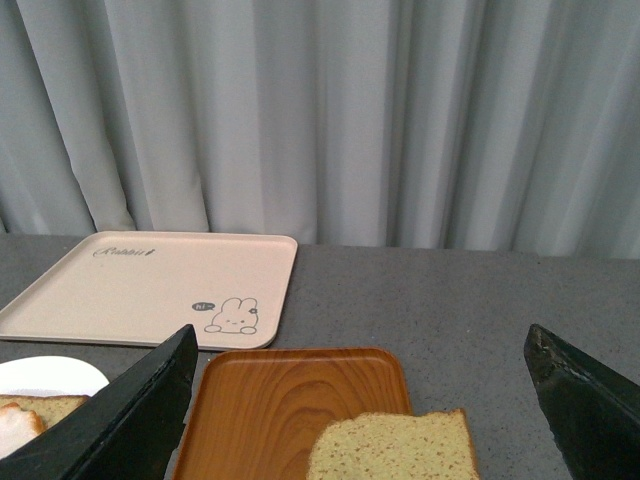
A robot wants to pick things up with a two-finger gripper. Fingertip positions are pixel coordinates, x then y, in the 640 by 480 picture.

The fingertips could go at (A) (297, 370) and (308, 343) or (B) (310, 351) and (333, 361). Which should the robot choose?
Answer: A

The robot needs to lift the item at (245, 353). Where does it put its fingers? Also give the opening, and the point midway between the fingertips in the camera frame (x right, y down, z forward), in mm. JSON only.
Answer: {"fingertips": [[315, 373], [327, 340]], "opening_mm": 54, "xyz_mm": [1, 131, 466]}

